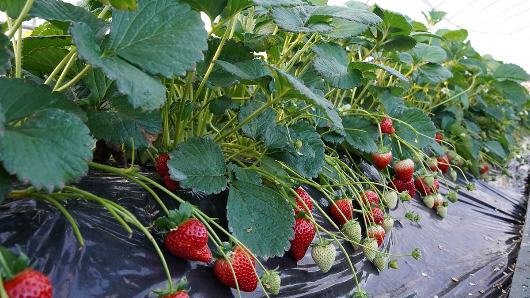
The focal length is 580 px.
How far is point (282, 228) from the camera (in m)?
0.479
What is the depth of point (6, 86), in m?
0.359
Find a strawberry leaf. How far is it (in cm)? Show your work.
Location: (259, 218)
Edges: (233, 181), (284, 252)
Apparent size = √((284 − 233)² + (252 − 181)²) = 87 px
Physical size ≈ 7.3 cm
Depth = focal length × physical size / apparent size = 580 × 7.3 / 87 = 48.7 cm
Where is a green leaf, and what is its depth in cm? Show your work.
Location: (119, 71)
Edges: (70, 30), (161, 104)
Apparent size = √((161 − 70)² + (104 − 30)²) = 117 px
Physical size ≈ 7.6 cm
Depth = focal length × physical size / apparent size = 580 × 7.6 / 117 = 37.7 cm
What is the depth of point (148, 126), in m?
0.459
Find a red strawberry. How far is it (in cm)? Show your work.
Location: (238, 269)
Edges: (219, 258), (257, 285)
Apparent size = √((257 − 219)² + (285 − 258)²) = 47 px
Physical size ≈ 3.6 cm
Depth = focal length × physical size / apparent size = 580 × 3.6 / 47 = 44.4 cm
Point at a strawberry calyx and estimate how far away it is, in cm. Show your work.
Location: (175, 217)
Edges: (159, 227), (193, 207)
Apparent size = √((193 − 159)² + (227 − 207)²) = 39 px
Physical size ≈ 2.9 cm
Depth = focal length × physical size / apparent size = 580 × 2.9 / 39 = 43.1 cm
